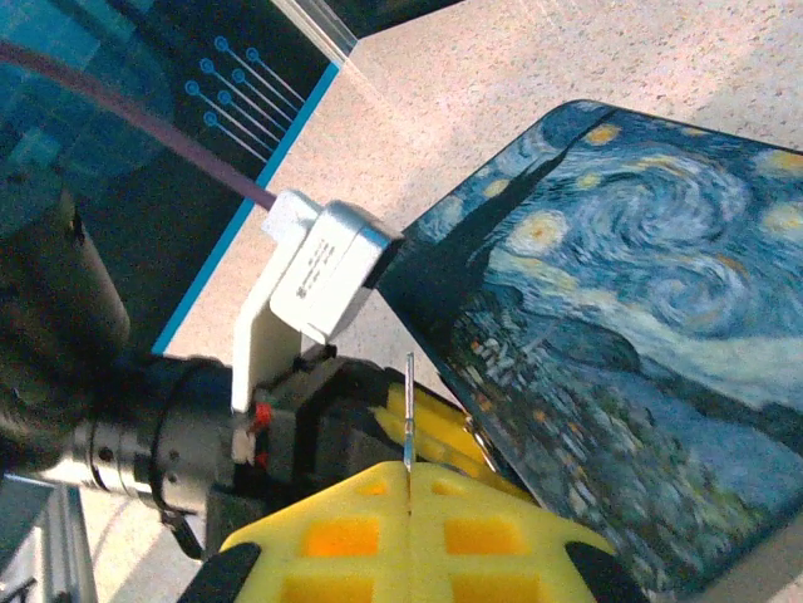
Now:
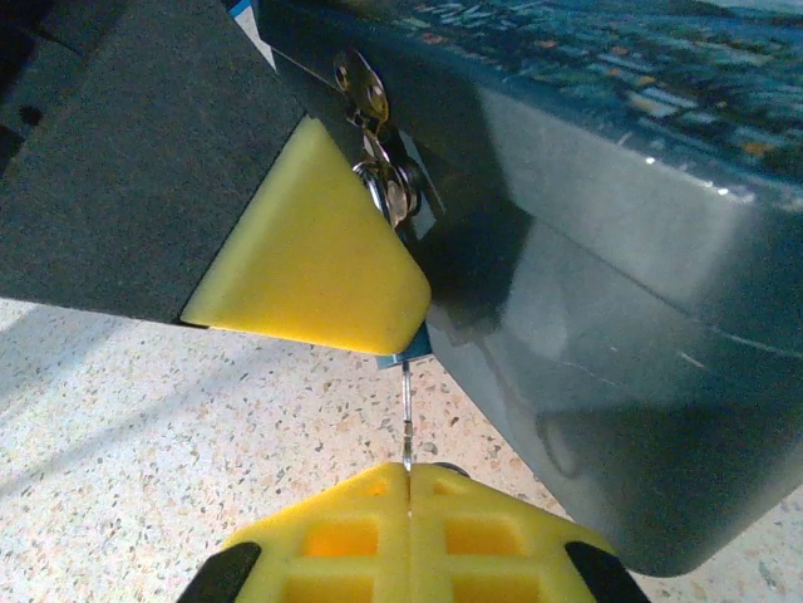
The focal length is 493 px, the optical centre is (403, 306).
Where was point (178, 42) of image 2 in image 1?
out of view
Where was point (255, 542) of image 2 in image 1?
on the gripper
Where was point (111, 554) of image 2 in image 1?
out of view
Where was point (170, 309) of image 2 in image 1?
out of view
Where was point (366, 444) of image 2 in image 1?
out of view
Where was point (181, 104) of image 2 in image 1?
out of view
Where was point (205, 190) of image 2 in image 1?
out of view
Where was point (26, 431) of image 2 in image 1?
out of view
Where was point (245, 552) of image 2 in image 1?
on the gripper
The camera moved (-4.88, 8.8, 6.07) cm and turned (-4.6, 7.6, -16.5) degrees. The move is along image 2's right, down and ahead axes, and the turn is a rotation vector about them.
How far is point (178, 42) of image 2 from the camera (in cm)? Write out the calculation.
Same point in image 1: out of view, so can't triangulate
Depth by eye ~ 6.3 cm
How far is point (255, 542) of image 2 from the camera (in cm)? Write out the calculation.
Same point in image 1: it moves with the camera, so can't triangulate
Depth by eye ~ 6.5 cm
